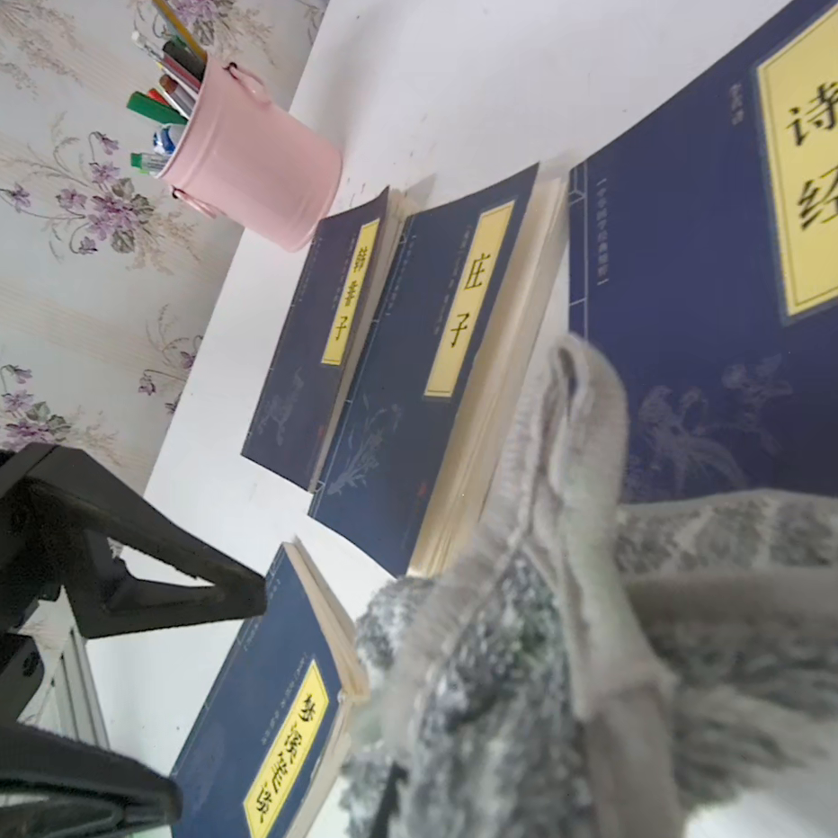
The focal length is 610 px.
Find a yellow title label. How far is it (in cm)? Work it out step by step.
Pixel: (275, 778)
Edges: (250, 833), (322, 681)
Apparent size = √((322 − 250)² + (833 − 681)²) = 168 px
Actual size ≈ 9.2 cm
Distance from the camera = focal length × actual size ÷ apparent size = 610 × 9.2 ÷ 168 = 33.4 cm
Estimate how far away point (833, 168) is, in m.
0.179
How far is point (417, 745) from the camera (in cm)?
8.0
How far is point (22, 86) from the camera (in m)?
0.569
